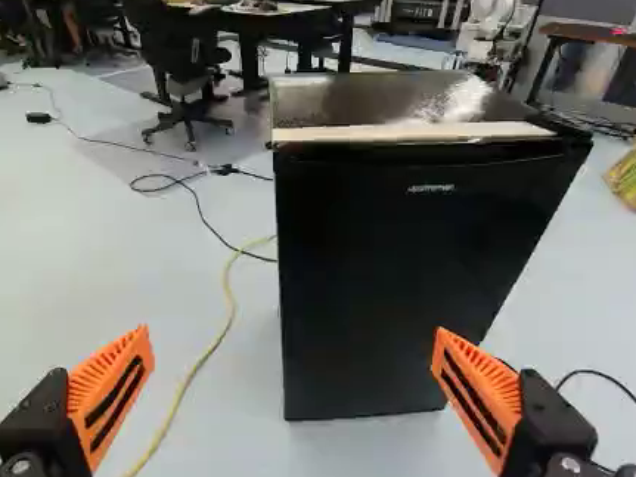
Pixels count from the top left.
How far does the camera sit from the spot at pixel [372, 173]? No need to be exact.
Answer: 52 centimetres
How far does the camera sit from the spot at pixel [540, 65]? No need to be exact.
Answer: 293 centimetres
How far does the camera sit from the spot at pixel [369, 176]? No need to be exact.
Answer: 52 centimetres
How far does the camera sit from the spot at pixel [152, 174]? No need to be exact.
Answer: 206 centimetres
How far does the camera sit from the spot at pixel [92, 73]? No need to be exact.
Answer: 408 centimetres
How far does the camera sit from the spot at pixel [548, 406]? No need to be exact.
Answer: 12 centimetres
